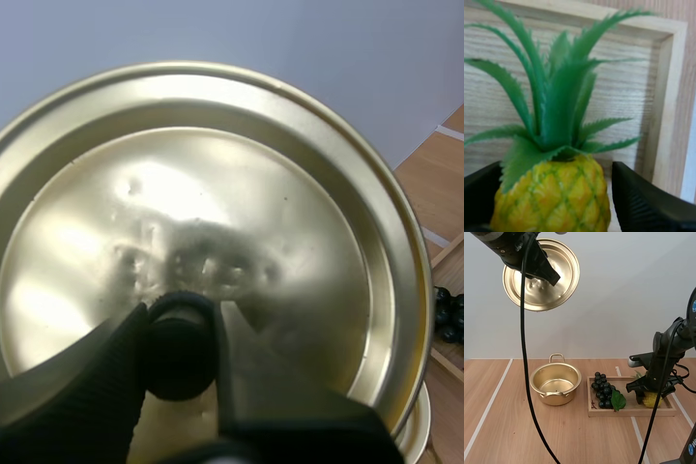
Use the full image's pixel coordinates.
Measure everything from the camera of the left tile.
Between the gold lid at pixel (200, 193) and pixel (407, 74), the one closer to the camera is the gold lid at pixel (200, 193).
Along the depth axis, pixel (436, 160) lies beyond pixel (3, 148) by 43 cm.
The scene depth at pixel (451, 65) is 54 cm.
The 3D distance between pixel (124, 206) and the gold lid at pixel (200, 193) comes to 3 cm.
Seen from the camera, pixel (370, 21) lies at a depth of 42 cm.
